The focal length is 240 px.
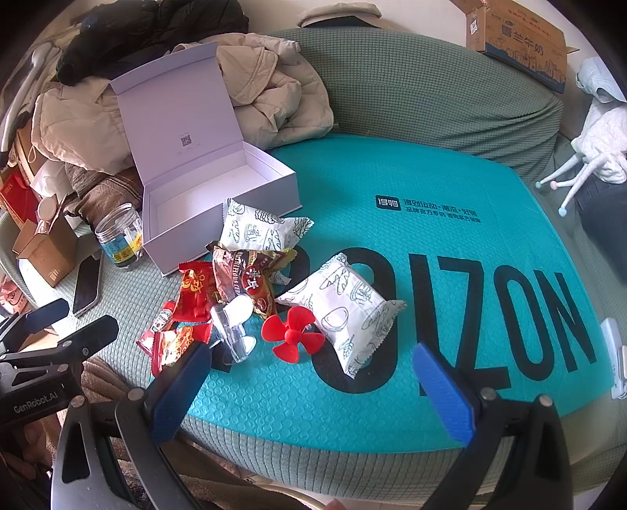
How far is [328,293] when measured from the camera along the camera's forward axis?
0.668ft

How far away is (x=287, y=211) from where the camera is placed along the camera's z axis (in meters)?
0.342

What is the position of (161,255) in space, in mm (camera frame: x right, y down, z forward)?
(-190, -20, 265)

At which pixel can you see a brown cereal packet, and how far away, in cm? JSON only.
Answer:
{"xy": [251, 275], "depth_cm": 21.2}

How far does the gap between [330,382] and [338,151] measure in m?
0.465

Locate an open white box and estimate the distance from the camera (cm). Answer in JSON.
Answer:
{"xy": [220, 204], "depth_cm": 27.5}

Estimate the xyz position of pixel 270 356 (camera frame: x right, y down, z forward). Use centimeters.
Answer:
(-3.8, 8.0, 21.5)

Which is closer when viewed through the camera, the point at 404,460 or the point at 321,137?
the point at 404,460

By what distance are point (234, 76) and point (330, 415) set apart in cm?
65.6

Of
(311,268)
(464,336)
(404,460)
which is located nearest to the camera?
(404,460)

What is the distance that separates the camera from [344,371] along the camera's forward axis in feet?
0.662

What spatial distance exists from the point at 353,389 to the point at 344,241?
0.599 ft

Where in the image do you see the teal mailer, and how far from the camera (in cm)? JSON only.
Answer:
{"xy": [431, 220], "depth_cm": 32.8}

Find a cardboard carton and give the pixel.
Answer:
[521,43]

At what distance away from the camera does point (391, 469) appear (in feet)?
0.467

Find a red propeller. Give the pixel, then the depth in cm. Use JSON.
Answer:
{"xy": [292, 336], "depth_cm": 20.1}

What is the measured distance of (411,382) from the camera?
0.622 feet

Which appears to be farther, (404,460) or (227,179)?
(227,179)

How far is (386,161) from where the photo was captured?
0.448m

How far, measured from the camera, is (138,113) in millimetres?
305

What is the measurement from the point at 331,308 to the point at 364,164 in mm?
354

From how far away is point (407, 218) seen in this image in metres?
0.332
